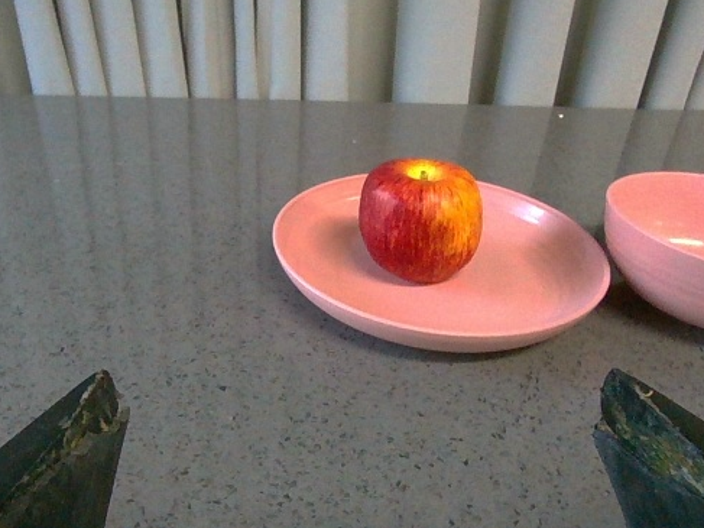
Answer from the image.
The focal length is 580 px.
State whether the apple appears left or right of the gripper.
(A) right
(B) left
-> (A) right
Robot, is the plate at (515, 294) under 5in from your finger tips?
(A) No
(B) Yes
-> (A) No
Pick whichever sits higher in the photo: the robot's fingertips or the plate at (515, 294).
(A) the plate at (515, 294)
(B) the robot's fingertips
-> (A) the plate at (515, 294)
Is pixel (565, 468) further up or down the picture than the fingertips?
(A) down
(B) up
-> (A) down
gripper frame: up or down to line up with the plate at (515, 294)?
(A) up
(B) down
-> (B) down
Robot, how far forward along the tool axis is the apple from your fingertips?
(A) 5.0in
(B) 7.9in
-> (B) 7.9in
